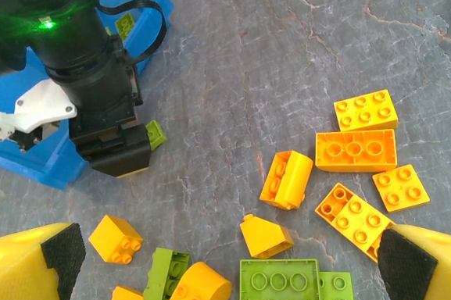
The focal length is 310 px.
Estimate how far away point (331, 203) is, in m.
0.26
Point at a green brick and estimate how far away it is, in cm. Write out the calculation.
Position in the image: (288, 282)
Endpoints: (240, 282), (317, 282)
Span in pixels = 317 - 240 = 77 px
Real span: about 6.2 cm
Depth = focal length * real span / span in pixels = 310 * 6.2 / 77 = 25.0 cm
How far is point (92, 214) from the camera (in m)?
0.38
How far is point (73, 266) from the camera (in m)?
0.09
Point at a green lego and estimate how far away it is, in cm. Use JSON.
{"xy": [155, 133], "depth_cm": 38.6}
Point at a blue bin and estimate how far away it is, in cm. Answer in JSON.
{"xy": [53, 163], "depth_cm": 36.9}
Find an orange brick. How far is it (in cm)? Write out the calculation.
Position in the image: (400, 188)
Endpoints: (395, 169), (407, 208)
Span in pixels = sqrt((407 - 395)^2 + (208 - 169)^2) = 41 px
Real span: about 3.1 cm
Depth = focal length * real span / span in pixels = 310 * 3.1 / 41 = 23.4 cm
